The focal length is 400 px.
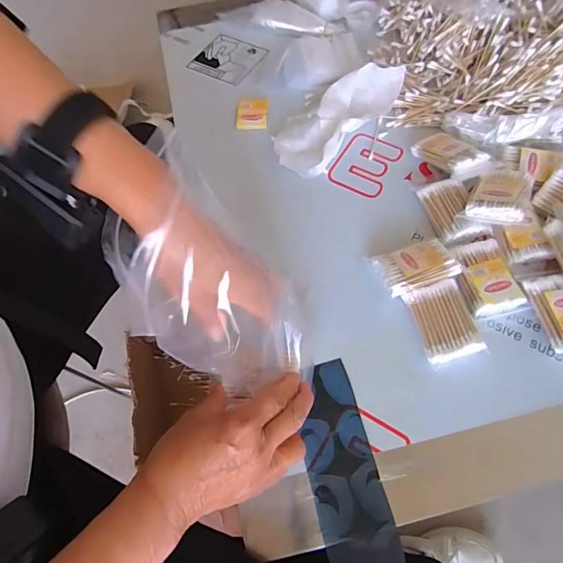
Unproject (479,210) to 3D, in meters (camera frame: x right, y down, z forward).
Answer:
(0.206, -0.073, 0.415)

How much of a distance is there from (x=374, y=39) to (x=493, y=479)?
573 millimetres

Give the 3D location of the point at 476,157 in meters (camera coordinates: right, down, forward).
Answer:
(0.217, -0.137, 0.442)

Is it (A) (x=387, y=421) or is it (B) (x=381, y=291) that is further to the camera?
(B) (x=381, y=291)

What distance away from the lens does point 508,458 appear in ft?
1.14

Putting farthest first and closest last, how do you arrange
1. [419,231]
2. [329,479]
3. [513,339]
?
[419,231] → [513,339] → [329,479]

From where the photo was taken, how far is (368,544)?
1.058 feet

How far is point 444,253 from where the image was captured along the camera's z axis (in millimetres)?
410

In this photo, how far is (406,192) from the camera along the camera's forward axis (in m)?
0.47

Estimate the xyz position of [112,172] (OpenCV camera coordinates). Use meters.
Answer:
(-0.101, -0.065, 0.238)

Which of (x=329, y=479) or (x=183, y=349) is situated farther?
(x=329, y=479)

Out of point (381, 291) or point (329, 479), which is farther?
point (381, 291)

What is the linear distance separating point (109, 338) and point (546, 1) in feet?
2.92

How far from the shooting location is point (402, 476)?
0.34 m

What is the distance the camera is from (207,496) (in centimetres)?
28.7

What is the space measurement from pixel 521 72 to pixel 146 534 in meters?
0.57

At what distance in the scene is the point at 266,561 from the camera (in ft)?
1.03

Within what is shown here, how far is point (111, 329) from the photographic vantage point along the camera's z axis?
0.84 meters

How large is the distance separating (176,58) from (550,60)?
0.49 meters

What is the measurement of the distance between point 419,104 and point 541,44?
0.448ft

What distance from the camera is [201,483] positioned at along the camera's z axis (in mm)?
281

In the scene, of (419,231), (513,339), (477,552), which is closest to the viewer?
(513,339)

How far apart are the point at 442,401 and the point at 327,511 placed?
143 mm
